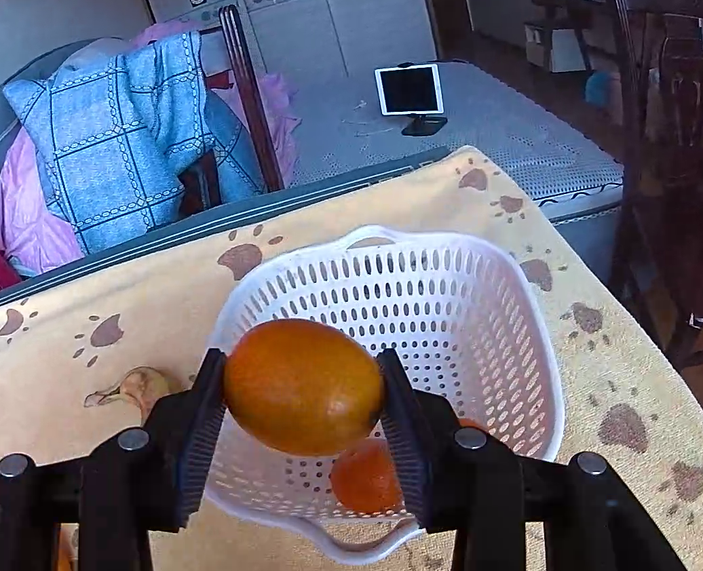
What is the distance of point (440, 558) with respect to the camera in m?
0.17

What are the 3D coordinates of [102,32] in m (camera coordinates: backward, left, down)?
(-2.117, 1.683, -1.750)

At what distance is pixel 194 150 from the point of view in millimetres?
693

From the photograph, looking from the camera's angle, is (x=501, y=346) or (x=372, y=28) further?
(x=372, y=28)

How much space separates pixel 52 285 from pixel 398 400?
1.716 ft

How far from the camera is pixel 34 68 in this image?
4.274 feet

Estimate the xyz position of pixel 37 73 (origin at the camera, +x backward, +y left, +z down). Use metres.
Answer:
(-1.300, 1.387, -0.947)

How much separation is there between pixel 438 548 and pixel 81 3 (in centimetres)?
315.1

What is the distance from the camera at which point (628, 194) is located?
822 mm

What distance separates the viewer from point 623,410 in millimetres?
198

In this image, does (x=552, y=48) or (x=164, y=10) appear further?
(x=164, y=10)

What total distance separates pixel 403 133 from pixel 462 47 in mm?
3174

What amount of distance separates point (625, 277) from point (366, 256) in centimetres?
97.6

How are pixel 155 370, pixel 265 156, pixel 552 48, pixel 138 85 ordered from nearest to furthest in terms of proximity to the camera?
pixel 155 370, pixel 138 85, pixel 265 156, pixel 552 48

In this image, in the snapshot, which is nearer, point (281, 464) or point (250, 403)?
point (250, 403)

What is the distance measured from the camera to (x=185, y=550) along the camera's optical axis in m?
0.19

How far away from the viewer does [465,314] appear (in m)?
0.26

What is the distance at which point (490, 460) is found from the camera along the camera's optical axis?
0.243 feet

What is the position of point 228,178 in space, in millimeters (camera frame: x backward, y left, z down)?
(-814, 251, -220)

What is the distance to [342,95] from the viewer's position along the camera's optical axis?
1.94 meters

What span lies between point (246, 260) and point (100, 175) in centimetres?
38.9

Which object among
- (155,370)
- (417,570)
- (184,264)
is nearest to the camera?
(417,570)

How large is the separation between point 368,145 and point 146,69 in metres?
0.89
